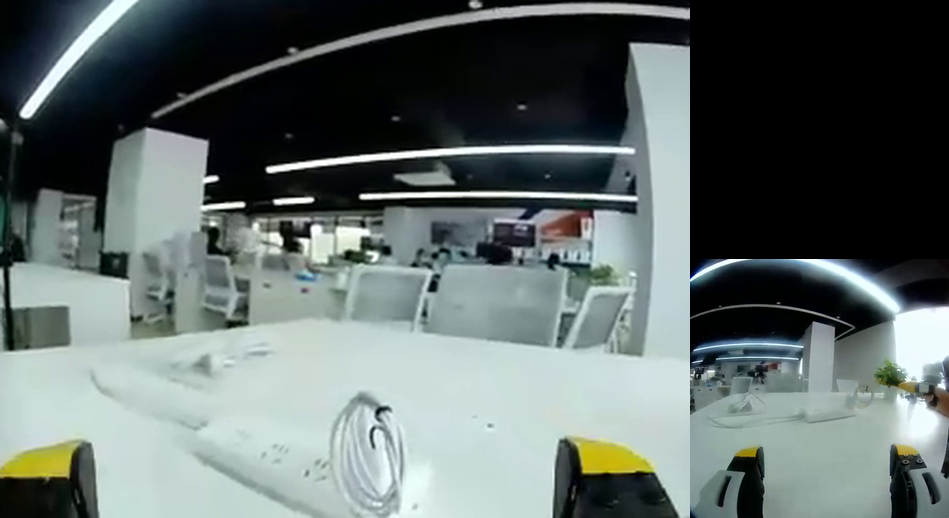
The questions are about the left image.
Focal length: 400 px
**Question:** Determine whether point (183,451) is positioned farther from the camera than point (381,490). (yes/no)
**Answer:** Yes.

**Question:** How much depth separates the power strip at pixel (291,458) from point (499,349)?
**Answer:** Approximately 22.4 in.

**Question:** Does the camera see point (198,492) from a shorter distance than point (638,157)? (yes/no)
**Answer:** Yes.

